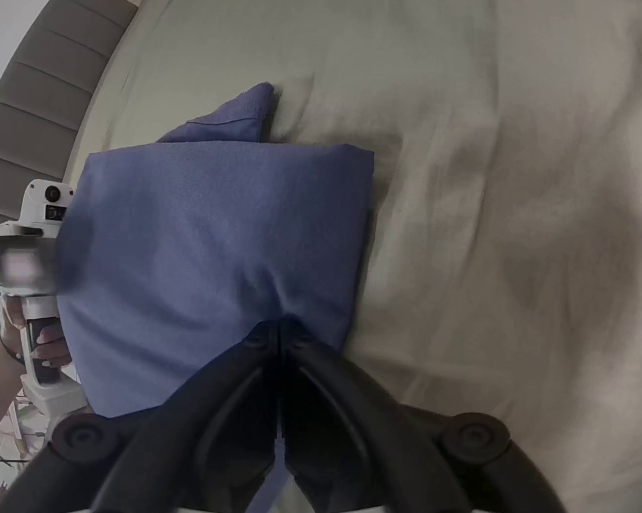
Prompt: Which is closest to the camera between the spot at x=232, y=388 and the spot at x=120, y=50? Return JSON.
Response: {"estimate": "spot at x=232, y=388"}

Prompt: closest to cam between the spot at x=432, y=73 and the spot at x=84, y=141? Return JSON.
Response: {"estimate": "spot at x=432, y=73"}

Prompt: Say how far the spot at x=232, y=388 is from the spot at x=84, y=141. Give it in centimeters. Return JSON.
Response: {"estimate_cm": 69.7}

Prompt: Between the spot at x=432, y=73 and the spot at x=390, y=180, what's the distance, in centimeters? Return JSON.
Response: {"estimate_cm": 4.6}

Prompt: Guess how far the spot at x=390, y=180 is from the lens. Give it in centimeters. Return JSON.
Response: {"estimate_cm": 9.7}

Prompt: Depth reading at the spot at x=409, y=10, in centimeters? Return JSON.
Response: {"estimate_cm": 8.9}

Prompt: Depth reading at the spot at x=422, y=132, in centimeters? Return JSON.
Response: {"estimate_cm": 9.0}

